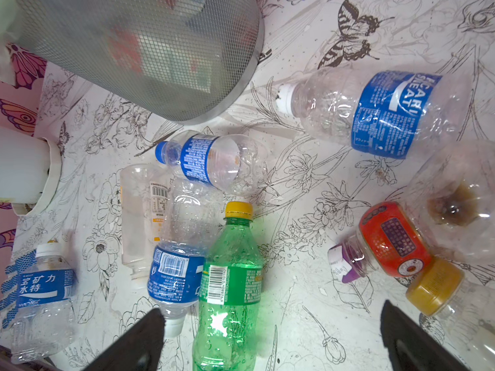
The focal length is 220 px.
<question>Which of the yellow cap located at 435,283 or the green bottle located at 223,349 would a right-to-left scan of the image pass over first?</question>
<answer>The yellow cap</answer>
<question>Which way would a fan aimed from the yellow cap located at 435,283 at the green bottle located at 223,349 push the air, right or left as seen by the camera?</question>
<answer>Left</answer>
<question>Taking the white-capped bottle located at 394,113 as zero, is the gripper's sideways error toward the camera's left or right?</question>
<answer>Left</answer>
